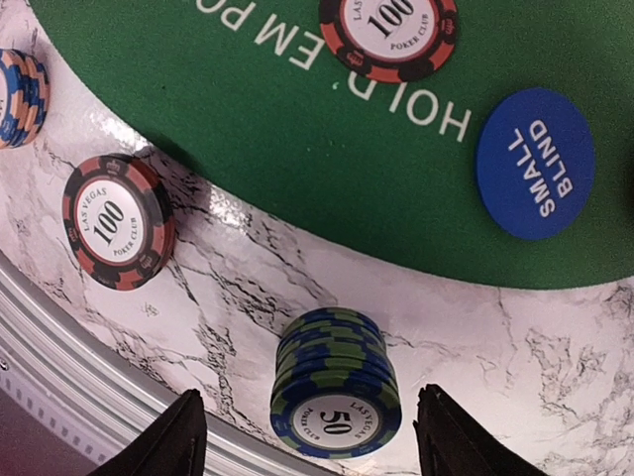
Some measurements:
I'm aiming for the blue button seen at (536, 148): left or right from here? Right
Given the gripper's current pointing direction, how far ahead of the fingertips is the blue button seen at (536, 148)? Around 2.8 centimeters
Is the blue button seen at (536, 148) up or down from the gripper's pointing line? Up
